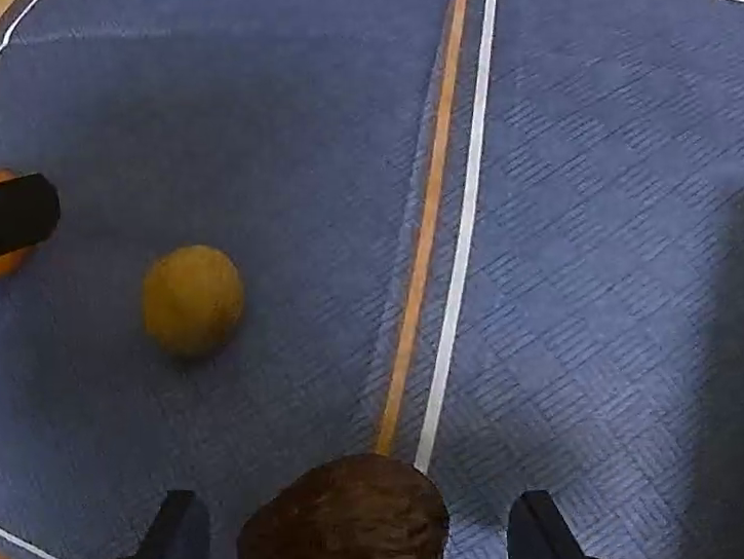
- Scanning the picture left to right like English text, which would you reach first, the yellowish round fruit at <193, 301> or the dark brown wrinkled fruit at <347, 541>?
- the yellowish round fruit
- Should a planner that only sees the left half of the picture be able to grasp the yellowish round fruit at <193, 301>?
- yes
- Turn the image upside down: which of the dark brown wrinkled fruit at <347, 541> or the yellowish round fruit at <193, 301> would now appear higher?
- the dark brown wrinkled fruit
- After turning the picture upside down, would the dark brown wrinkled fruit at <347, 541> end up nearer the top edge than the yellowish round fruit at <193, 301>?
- yes
